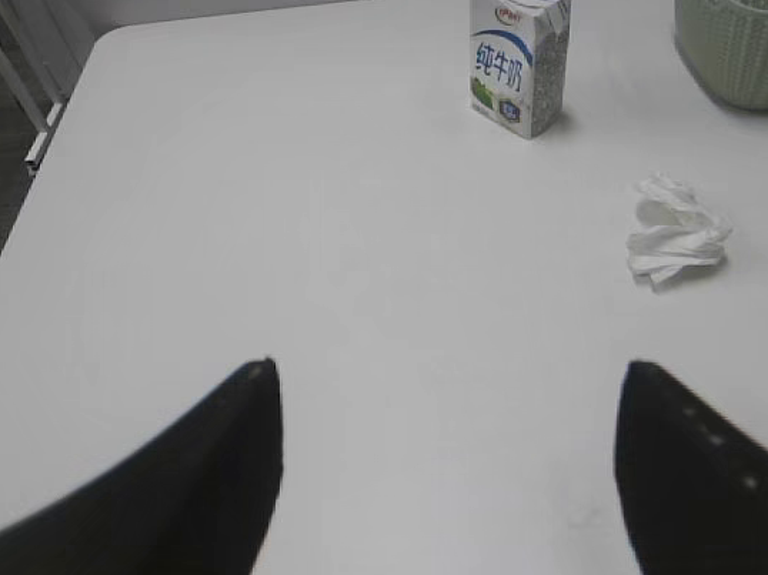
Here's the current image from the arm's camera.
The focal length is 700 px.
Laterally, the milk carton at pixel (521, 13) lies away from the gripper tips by 0.053 m to the right.
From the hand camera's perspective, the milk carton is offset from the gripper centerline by 0.038 m up.
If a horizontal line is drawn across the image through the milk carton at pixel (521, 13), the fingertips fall below it.
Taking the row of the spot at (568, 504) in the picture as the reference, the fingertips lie above it.
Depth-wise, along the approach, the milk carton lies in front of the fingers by 0.368 m.
